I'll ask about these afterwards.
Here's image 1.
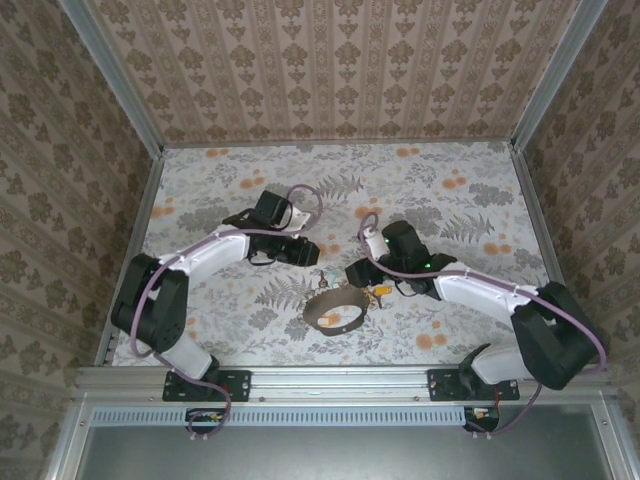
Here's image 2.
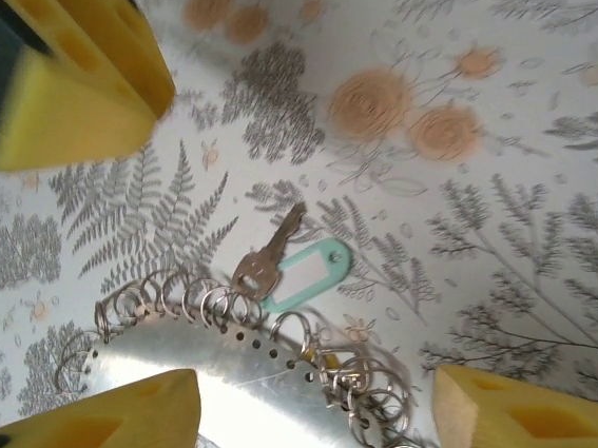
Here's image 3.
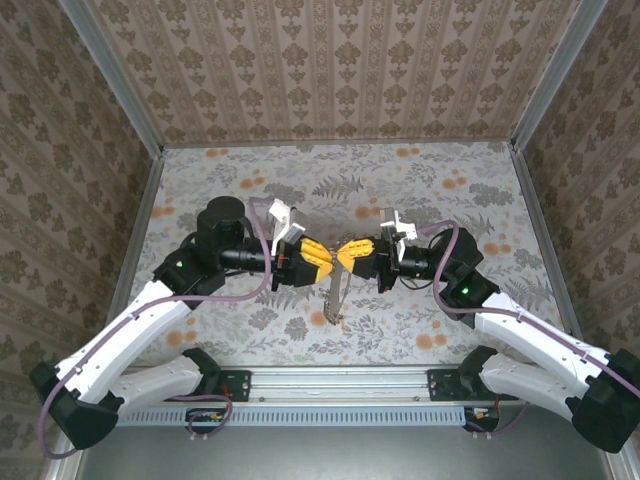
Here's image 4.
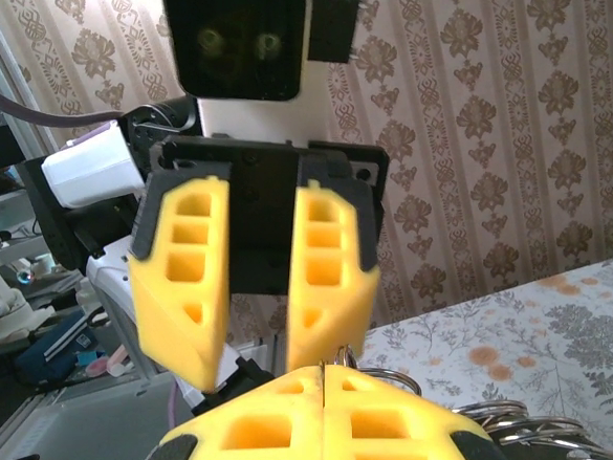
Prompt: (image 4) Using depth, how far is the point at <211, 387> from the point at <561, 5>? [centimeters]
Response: 78.8

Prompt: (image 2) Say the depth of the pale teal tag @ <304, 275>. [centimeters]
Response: 19.2

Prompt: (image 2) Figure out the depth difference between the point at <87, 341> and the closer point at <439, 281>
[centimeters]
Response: 6.4

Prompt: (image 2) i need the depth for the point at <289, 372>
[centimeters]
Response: 18.2

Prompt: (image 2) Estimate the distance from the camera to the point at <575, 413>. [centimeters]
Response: 6.6

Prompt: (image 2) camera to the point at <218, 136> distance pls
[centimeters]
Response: 24.0

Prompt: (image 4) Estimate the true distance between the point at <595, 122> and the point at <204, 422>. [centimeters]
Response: 83.7

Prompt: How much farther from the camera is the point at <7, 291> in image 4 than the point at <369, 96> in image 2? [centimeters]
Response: 90.9

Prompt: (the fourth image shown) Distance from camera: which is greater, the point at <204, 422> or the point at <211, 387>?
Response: point at <211, 387>

